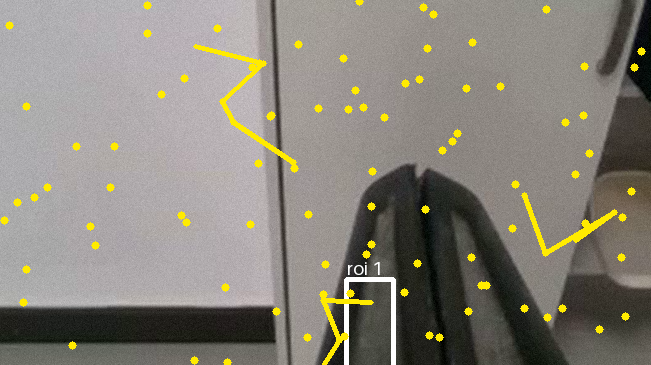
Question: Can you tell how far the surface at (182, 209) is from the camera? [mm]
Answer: 902

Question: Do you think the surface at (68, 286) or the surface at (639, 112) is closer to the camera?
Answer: surface at (639, 112)

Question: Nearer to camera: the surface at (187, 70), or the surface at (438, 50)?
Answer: surface at (438, 50)

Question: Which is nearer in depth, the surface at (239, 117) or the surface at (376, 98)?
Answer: surface at (376, 98)

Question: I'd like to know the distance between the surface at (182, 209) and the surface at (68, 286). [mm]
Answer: 191

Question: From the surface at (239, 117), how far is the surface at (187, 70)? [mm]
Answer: 70

